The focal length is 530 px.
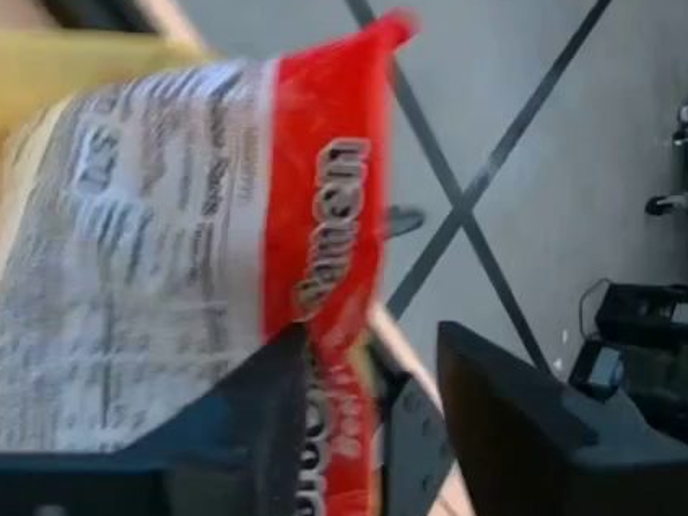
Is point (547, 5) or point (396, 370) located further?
point (547, 5)

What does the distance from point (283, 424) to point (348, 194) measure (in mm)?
47

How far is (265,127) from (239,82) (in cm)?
1.2

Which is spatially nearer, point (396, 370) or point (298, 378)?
point (298, 378)

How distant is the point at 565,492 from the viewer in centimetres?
6.3

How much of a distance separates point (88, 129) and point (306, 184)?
5.1 cm

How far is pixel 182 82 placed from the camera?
4.36 inches

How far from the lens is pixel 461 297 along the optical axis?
1.734 m

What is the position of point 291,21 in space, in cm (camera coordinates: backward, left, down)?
(-123.3, 12.3, -55.5)

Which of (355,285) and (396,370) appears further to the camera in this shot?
(396,370)

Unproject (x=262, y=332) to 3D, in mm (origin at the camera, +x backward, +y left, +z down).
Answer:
(-109, 17, 15)

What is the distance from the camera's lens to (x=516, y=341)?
77.69 inches

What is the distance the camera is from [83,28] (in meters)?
0.162

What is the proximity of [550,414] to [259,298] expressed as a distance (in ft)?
0.193

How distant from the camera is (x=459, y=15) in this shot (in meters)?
1.683

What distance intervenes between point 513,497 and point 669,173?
3.443 meters

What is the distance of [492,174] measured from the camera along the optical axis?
1.827 m

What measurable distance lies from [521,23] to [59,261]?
2.134 metres

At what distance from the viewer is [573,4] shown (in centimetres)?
219.3

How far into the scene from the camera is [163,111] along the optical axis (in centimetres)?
10.9

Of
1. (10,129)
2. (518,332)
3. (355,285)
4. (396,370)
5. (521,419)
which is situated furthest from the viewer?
(518,332)

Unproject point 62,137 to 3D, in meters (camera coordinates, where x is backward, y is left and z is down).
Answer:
(-0.115, 0.063, -0.027)

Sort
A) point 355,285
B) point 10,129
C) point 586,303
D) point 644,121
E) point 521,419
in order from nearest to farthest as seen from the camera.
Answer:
point 521,419 < point 355,285 < point 10,129 < point 586,303 < point 644,121
